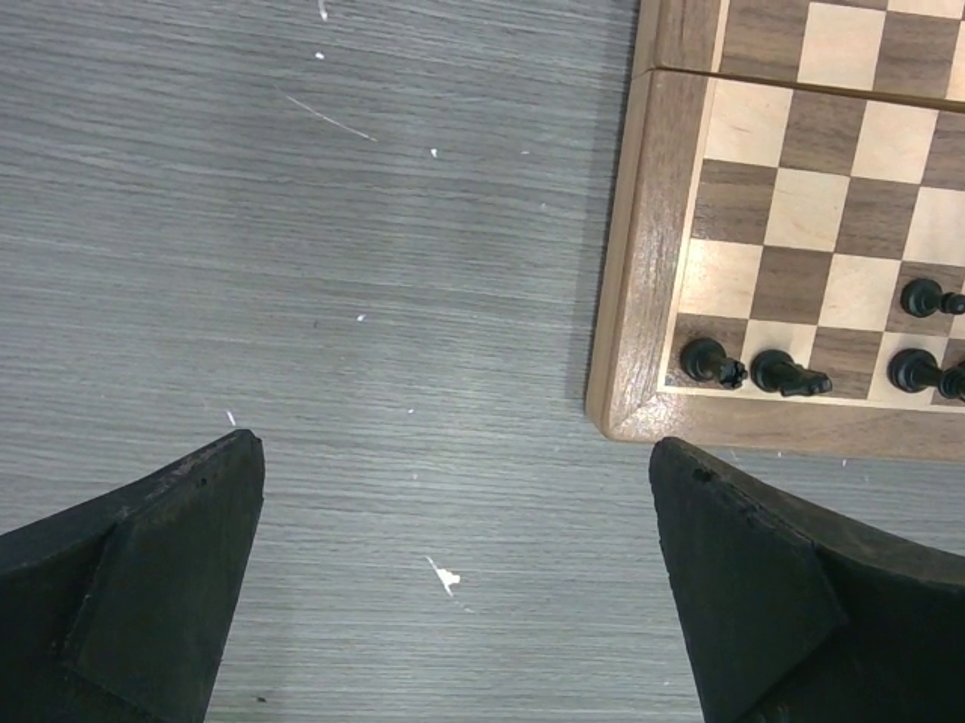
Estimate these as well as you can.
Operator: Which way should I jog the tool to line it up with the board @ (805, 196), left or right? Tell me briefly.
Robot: right
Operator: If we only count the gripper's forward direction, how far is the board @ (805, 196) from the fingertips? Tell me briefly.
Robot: Roughly 13.0 cm.
